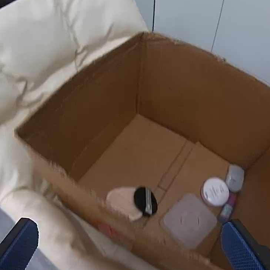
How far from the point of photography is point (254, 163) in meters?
0.416

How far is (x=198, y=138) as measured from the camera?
46.7 centimetres

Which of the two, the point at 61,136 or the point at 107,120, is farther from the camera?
the point at 107,120

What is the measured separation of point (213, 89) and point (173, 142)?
0.520 feet

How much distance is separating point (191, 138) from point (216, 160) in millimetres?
72

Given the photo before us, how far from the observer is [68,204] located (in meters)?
0.345

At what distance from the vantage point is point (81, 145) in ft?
1.288

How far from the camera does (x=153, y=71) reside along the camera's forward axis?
0.412 m

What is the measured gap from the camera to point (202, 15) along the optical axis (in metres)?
1.138

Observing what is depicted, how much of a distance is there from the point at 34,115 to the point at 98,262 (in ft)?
0.653

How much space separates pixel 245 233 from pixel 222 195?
1.109 ft

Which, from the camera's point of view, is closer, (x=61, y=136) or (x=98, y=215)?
(x=98, y=215)

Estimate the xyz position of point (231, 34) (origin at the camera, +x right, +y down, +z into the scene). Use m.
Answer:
(0.541, -0.576, 1.115)

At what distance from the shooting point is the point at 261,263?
6.8 cm

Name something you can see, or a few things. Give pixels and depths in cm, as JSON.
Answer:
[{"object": "pink puff", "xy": [123, 200], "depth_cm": 38.4}, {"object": "cream padded chair", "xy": [1, 73], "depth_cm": 32.4}, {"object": "open cardboard box", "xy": [186, 91], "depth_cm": 40.3}, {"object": "black round puff", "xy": [146, 200], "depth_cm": 37.1}, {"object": "small grey case", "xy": [235, 176], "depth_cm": 42.9}, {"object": "white round jar", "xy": [214, 190], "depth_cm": 40.5}]

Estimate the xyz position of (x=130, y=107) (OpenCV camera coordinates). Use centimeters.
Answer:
(-1.0, -5.8, 48.4)

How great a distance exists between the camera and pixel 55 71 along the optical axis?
0.422 meters

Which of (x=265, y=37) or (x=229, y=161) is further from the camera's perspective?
(x=265, y=37)
